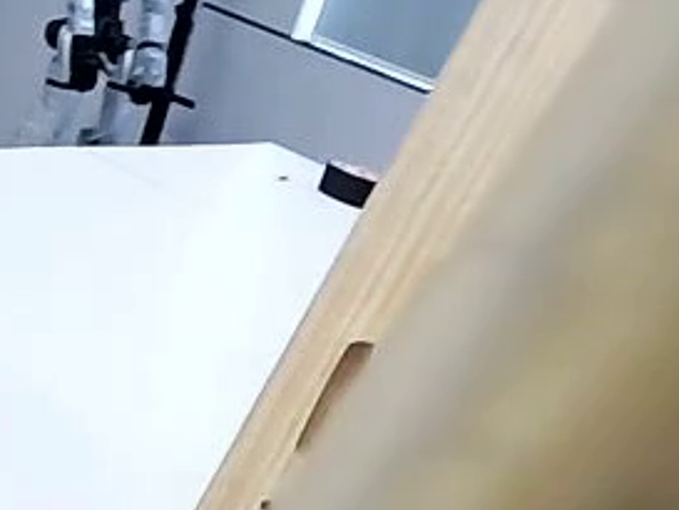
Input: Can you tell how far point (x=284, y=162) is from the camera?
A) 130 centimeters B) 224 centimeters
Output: A
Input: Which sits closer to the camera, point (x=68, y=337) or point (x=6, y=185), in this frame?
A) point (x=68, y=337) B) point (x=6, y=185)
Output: A
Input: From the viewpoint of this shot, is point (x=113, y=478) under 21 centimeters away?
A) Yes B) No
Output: B
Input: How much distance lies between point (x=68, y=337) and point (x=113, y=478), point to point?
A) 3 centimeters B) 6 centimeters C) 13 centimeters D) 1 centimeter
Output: C
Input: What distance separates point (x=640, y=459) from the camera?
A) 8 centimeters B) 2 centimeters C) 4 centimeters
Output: A
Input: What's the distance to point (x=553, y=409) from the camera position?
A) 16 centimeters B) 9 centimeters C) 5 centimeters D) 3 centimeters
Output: B
